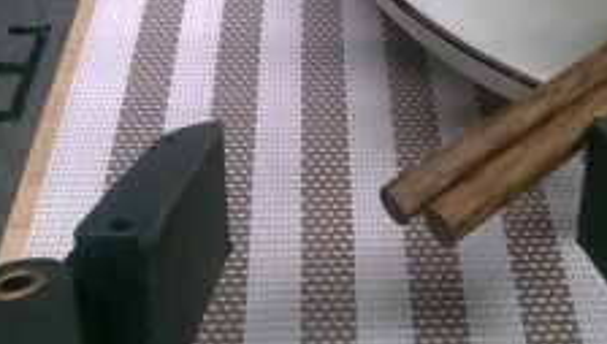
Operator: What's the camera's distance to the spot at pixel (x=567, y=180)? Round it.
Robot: Approximately 14 centimeters
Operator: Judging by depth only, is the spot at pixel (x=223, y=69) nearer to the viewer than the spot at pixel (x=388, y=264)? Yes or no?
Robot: No
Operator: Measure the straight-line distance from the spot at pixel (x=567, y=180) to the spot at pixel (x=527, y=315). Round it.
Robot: Approximately 4 centimeters
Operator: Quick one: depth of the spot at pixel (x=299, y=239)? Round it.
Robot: Approximately 13 centimeters
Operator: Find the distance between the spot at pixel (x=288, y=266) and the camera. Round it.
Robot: Approximately 13 centimeters
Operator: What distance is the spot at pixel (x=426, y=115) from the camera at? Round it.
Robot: Approximately 15 centimeters
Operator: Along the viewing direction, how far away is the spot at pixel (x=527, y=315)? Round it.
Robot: Approximately 12 centimeters
